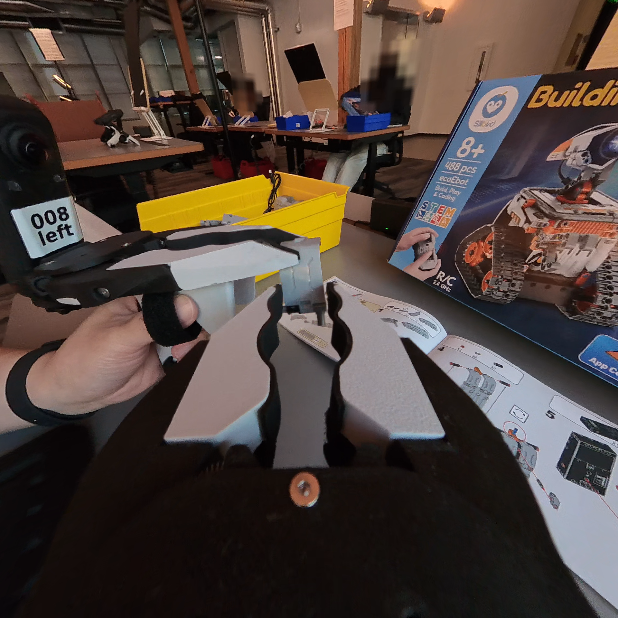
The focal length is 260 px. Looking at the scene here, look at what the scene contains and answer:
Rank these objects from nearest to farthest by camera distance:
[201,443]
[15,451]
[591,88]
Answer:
[201,443] < [15,451] < [591,88]

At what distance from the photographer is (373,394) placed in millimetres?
74

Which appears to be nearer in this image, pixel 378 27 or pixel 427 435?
pixel 427 435

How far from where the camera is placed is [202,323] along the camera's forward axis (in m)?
0.163

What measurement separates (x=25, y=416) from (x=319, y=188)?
468mm

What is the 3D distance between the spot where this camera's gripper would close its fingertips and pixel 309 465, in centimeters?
13.9

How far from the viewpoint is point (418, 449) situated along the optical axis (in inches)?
2.39

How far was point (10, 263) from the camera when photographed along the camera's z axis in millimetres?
155

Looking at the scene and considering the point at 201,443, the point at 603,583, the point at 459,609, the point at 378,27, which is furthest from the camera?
the point at 378,27

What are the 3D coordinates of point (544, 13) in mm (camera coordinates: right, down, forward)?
(3901, -4904, 4296)

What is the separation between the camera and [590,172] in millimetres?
219

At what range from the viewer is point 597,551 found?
0.150m

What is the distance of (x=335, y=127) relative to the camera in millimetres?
2333

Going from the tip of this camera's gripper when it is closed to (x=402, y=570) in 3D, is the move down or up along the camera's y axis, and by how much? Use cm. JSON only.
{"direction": "down", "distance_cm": 5.4}

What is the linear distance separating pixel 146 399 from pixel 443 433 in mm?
79

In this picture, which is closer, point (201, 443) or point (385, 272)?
point (201, 443)

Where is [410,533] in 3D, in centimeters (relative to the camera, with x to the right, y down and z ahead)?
(1.7, 3.9, 4.5)

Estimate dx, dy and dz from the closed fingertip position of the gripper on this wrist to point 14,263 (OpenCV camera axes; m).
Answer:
(-0.175, -0.014, 0.002)

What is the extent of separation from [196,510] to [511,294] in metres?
0.307

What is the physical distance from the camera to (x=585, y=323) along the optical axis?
21.5 centimetres

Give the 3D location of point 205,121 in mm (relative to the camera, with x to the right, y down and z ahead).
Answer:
(-1548, -2808, 3890)

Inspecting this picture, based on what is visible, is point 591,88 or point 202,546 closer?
point 202,546

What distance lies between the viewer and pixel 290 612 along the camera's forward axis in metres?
0.037

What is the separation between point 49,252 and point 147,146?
1621mm

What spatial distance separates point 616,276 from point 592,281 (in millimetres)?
13

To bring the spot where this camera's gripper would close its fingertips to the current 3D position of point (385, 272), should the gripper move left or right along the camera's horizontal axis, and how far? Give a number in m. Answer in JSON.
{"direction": "right", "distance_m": 0.120}

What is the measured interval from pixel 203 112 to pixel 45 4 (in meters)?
4.043
